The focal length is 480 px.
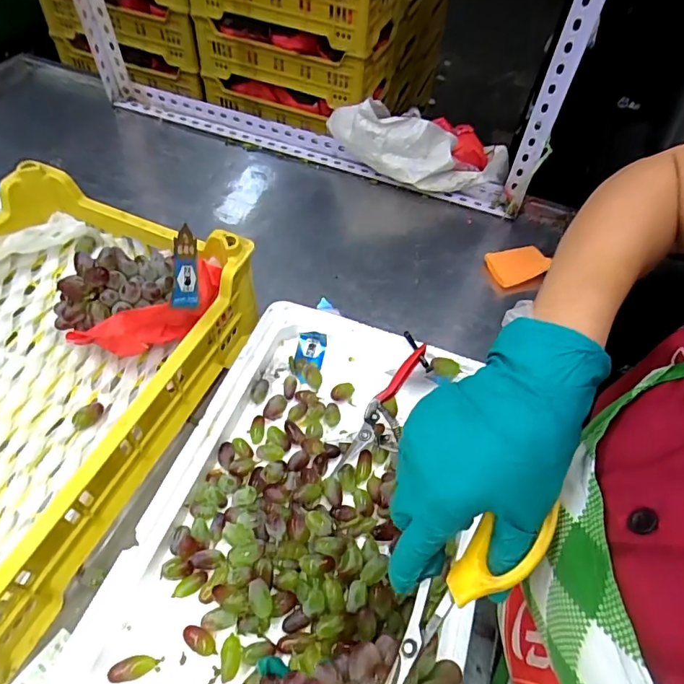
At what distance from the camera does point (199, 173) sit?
0.856 metres

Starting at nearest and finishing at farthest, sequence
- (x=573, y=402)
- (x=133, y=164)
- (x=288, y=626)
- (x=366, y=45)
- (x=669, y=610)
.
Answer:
(x=669, y=610) → (x=573, y=402) → (x=288, y=626) → (x=133, y=164) → (x=366, y=45)

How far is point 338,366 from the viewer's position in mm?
593

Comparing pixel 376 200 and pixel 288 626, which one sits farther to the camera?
pixel 376 200

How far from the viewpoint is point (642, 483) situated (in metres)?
0.198

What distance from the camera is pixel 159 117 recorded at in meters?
1.004

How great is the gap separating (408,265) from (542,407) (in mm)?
548

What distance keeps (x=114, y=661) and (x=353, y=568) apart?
0.213 metres

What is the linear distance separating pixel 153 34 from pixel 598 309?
1.921 m

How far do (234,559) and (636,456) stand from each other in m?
0.343

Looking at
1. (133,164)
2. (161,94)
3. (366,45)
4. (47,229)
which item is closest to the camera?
(47,229)

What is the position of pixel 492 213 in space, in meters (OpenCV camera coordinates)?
(0.261, -0.219, 0.835)

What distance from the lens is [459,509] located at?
0.211m

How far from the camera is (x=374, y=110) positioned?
76.9 cm

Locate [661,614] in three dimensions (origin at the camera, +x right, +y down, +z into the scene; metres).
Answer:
(0.120, 0.102, 0.172)

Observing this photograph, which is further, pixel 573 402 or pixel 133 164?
pixel 133 164

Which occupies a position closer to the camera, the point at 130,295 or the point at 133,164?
the point at 130,295

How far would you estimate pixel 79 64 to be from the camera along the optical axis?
1.867 m

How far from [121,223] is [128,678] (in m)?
0.487

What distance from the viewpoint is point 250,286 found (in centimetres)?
58.0

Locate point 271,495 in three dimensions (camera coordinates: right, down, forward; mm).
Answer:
(-69, 152, 463)

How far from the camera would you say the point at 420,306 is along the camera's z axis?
2.219ft

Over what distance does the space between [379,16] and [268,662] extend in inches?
56.22
